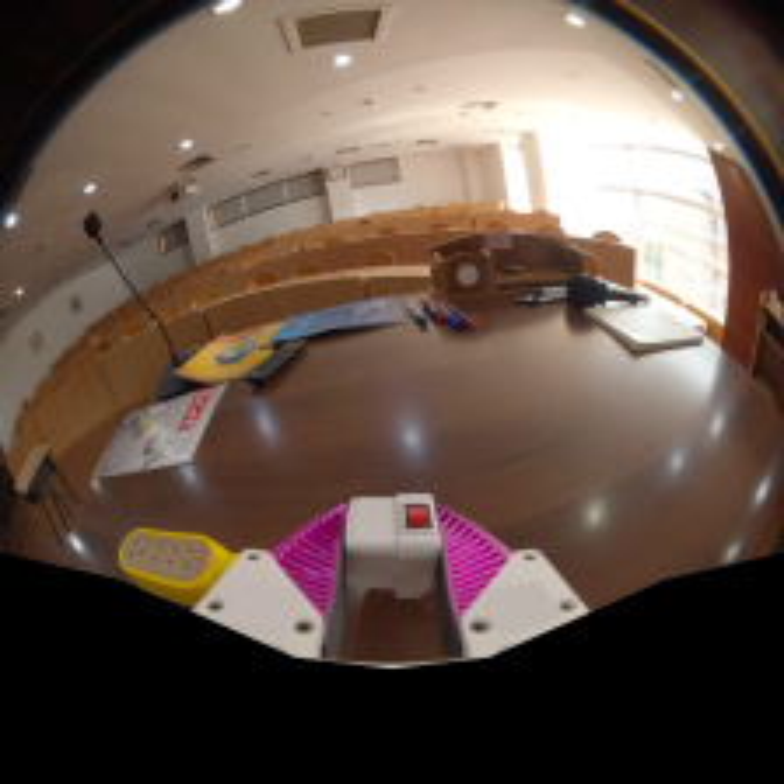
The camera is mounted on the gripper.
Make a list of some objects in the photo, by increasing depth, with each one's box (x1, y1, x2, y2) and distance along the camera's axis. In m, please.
white magazine: [94, 385, 224, 476]; 0.392 m
black remote control: [245, 340, 304, 388]; 0.528 m
black handheld microphone: [567, 273, 648, 308]; 0.537 m
yellow booklet: [178, 322, 284, 382]; 0.608 m
wooden desk organizer: [430, 231, 592, 301]; 0.629 m
blue magazine: [273, 298, 402, 343]; 0.675 m
wooden chair: [364, 248, 396, 266]; 2.650 m
wooden chair: [192, 290, 217, 308]; 3.513 m

